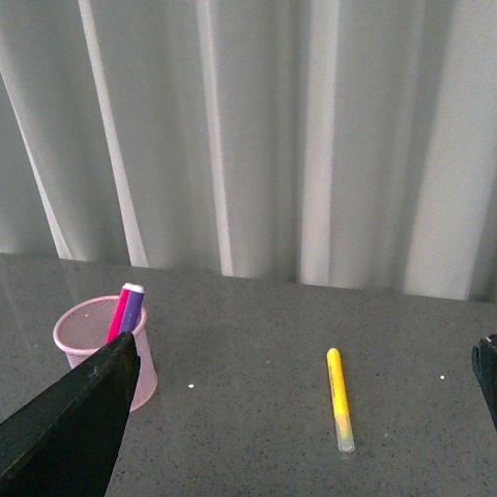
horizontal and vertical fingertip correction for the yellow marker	Right 7.0 centimeters, down 28.5 centimeters.
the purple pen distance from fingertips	35.3 centimeters.
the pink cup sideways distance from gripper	Left 20.4 centimeters.
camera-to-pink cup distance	43.4 centimeters.
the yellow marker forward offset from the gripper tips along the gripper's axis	21.7 centimeters.
